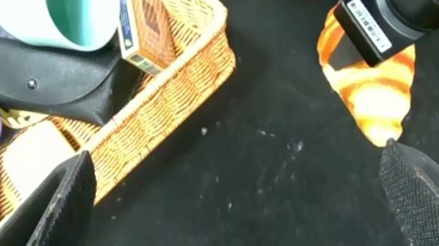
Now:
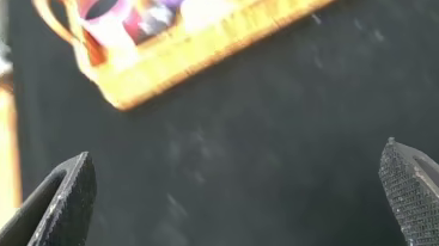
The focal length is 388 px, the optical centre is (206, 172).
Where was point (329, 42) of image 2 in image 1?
[232, 163]
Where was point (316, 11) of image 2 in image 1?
[196, 115]
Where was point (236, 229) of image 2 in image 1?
out of view
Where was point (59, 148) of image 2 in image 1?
out of view
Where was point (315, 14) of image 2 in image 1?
[196, 121]
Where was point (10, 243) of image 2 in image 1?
on the gripper
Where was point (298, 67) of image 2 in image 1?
[202, 215]
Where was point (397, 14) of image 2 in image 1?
[308, 104]
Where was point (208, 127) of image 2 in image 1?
out of view
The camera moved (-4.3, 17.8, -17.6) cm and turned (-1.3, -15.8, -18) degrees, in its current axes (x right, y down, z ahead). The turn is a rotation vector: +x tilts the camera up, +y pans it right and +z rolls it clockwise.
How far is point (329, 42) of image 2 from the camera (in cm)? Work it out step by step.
In image 1: (232, 163)
Lens distortion: small
Without the rotation = (232, 163) rotated by (1.3, 15.8, 18) degrees = (346, 180)
Disparity in y = 180 − 42 = 138 px
Pixels from centre = 180 − 172 = 8 px
Depth = (focal length × move down − pixels from centre × move ahead) / disparity = (388 × 17.8 − 8 × (-17.6)) / 138 = (6906.4 − (-140.8)) / 138 = 7047.2 / 138 = 51.1 cm
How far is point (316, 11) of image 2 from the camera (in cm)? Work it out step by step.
In image 1: (196, 115)
Lens distortion: small
Without the rotation = (196, 115) rotated by (1.3, 15.8, 18) degrees = (324, 121)
Disparity in y = 121 − 11 = 110 px
Pixels from centre = 121 − 172 = -51 px
Depth = (focal length × move down − pixels from centre × move ahead) / disparity = (388 × 17.8 − (-51) × (-17.6)) / 110 = (6906.4 − 897.6) / 110 = 6008.8 / 110 = 54.6 cm
